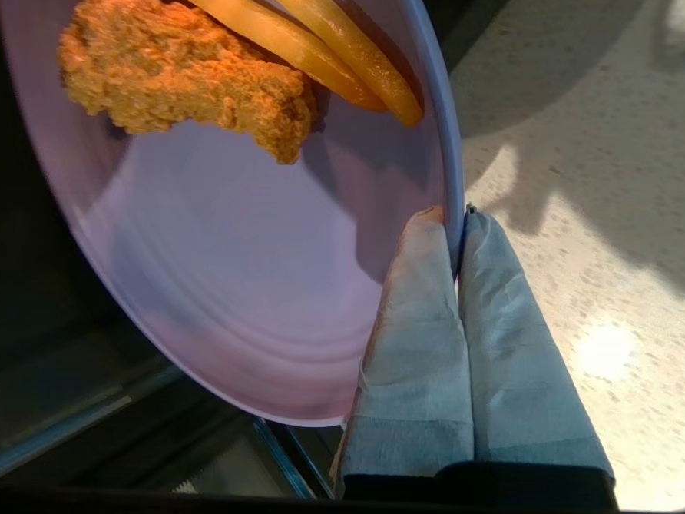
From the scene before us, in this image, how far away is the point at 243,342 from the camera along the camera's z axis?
20.1cm

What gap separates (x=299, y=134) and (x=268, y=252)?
6.3cm

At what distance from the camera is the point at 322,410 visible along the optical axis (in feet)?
0.560

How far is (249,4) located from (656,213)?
189 millimetres

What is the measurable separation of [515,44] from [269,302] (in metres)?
0.162

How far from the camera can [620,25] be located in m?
0.194

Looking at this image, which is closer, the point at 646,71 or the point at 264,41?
the point at 264,41

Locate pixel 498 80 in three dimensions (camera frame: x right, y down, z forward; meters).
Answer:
(0.076, -0.086, 0.233)

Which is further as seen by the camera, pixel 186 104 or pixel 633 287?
pixel 633 287

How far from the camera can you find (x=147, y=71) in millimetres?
145

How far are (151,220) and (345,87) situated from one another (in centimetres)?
11.6

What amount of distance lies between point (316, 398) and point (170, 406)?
181 mm

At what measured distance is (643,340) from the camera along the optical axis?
22.8 cm

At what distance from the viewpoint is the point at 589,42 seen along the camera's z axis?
0.667 ft

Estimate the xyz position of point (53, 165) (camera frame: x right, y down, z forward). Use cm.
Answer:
(-11.1, -3.6, 20.5)

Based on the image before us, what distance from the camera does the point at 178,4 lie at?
14.4 centimetres

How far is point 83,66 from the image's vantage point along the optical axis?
5.84 inches

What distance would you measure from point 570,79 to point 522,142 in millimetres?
36

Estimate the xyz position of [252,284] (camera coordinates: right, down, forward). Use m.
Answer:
(-0.035, 0.011, 0.201)

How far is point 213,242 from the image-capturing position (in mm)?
206

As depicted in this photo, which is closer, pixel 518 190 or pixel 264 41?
pixel 264 41
